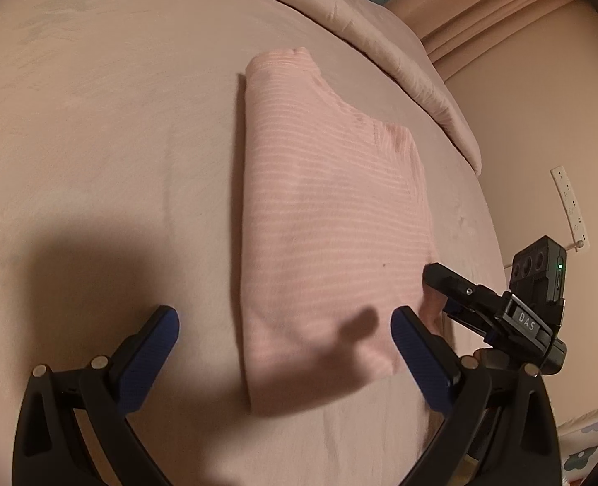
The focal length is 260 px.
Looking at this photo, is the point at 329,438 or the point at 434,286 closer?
the point at 329,438

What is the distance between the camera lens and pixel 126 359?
0.06 m

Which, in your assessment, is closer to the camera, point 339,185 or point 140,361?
point 140,361

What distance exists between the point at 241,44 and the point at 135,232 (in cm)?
19.8

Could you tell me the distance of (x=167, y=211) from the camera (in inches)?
3.98

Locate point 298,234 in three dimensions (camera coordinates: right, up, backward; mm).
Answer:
(0, 4, -114)

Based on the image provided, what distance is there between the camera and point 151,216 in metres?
0.10

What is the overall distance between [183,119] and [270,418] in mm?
161

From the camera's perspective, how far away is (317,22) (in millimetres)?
318

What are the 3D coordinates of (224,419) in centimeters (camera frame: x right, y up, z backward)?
(-3.1, -7.6, -8.6)

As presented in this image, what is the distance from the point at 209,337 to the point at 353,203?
101 millimetres

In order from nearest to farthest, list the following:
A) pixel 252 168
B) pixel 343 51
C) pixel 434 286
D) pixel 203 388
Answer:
pixel 203 388, pixel 252 168, pixel 434 286, pixel 343 51

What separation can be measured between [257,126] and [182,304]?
9.8 centimetres

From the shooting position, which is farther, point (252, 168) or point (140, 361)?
point (252, 168)

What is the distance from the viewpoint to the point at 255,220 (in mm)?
111

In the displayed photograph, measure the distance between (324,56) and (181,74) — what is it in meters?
0.22

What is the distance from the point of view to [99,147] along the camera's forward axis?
3.40 inches

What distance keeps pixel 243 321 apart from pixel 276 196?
0.191 feet

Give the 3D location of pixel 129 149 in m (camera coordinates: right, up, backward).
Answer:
(-0.081, 0.045, -0.097)

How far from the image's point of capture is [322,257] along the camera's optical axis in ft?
0.38

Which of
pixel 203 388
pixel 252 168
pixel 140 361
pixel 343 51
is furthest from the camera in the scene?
pixel 343 51

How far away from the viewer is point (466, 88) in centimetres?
97.7

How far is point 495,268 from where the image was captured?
0.54m
